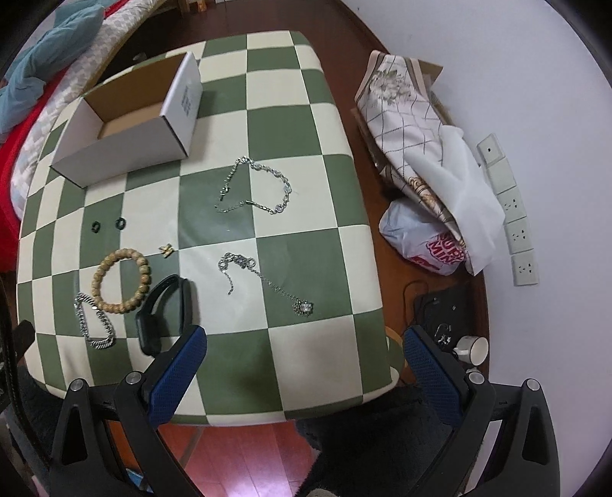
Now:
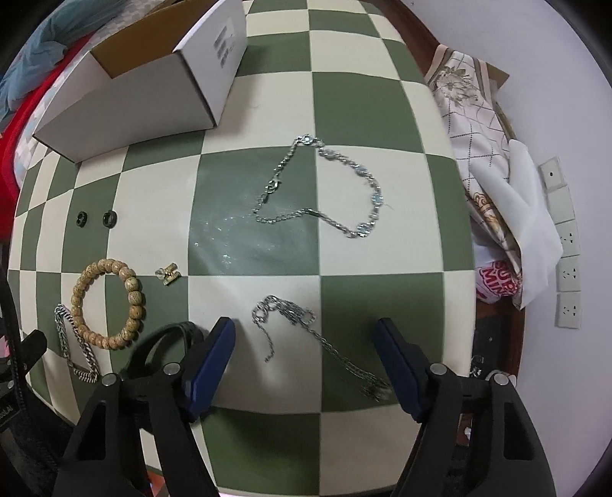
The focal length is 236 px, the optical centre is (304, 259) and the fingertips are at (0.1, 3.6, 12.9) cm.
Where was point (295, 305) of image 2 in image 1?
[242, 256]
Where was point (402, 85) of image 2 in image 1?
[311, 107]
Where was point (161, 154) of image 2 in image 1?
[152, 178]
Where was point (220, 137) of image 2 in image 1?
[191, 164]
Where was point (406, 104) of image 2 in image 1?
[312, 122]
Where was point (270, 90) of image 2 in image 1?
[220, 127]
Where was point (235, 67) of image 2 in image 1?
[195, 112]
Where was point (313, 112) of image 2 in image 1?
[247, 140]
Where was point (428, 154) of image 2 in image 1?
[325, 155]
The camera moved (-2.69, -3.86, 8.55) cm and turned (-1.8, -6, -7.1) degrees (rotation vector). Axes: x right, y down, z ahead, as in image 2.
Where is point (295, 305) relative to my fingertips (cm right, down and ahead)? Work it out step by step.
Match in image 1: (242, 256)
Lens distortion: small
With the camera's turn undone = (242, 256) rotated by (1.8, 6, 7.1) degrees = (269, 243)
Parallax in y = 243 - 305 = -62 px
Pixels from centre = 243 - 259 = -16 px
Depth = (focal length * move down - pixels from centre * move ahead) / parallax = (236 * (-3.86) - (-16) * 8.55) / (-62) = (-910.96 - (-136.8)) / (-62) = -774.16 / (-62) = 12.5 cm
Right of the camera = (x - centre x) * depth / focal length = (295 - 304) * 12.5 / 236 = -0.5 cm
Down from the camera = (y - centre y) * depth / focal length = (305 - 259) * 12.5 / 236 = 2.4 cm
From the fingertips = (right, down, depth) - fingertips = (-0.5, 2.4, 12.5) - (0.1, 3.6, 12.9) = (-0.6, -1.2, -0.4) cm
If I closed now, would that point be between the fingertips? maybe
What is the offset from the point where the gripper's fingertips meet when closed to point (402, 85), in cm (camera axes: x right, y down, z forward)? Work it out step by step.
Match in image 1: (311, 107)
Lens distortion: too large to triangulate
Depth: about 14.5 cm
Right of the camera: about 8.2 cm
Down from the camera: about -14.7 cm
From the fingertips = (right, down, depth) - fingertips = (8.2, -14.7, 14.5) - (0.1, 3.6, 12.9) = (8.1, -18.3, 1.6) cm
If I closed now, would that point be between the fingertips? no
